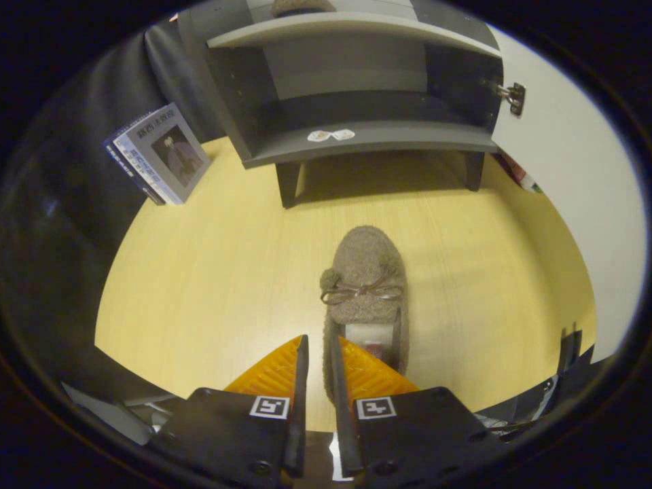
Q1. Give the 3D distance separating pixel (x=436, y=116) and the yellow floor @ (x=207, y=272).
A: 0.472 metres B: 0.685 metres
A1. A: 0.472 metres

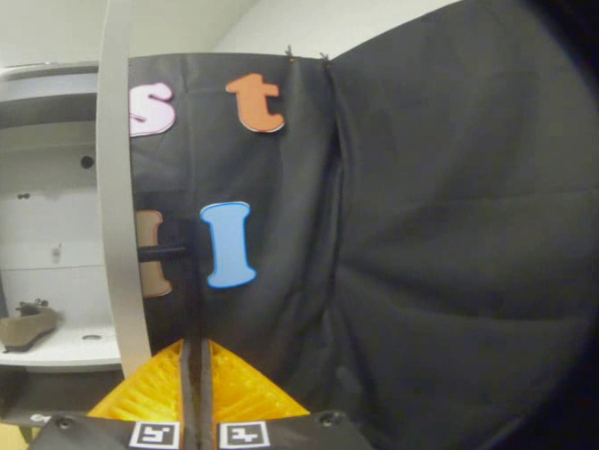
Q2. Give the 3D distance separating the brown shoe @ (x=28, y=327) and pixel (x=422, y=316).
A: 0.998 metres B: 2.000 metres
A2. A: 0.998 metres

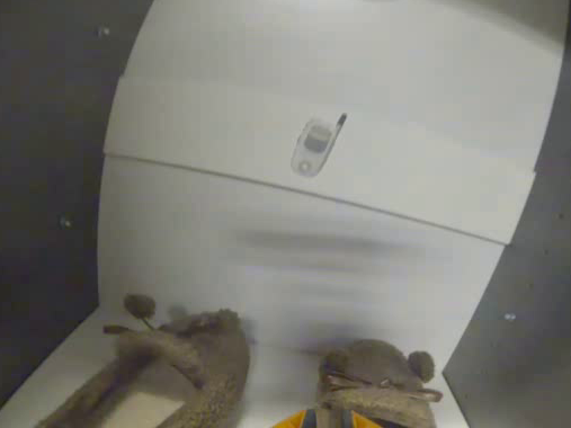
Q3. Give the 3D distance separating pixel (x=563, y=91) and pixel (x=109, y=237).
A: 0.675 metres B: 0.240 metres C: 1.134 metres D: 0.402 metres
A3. D: 0.402 metres

